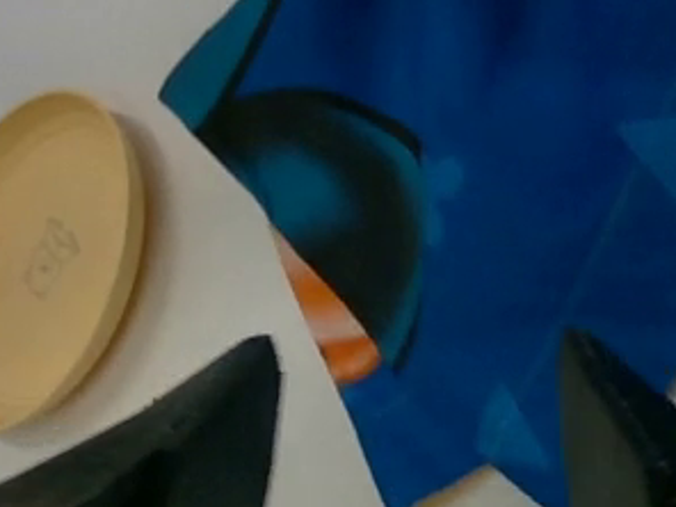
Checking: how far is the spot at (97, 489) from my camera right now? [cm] 8.8
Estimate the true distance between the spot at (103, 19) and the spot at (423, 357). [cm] 34.7
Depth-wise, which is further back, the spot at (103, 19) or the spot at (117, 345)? spot at (103, 19)
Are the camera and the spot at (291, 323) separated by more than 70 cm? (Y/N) N.
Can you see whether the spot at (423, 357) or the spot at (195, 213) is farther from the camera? spot at (195, 213)
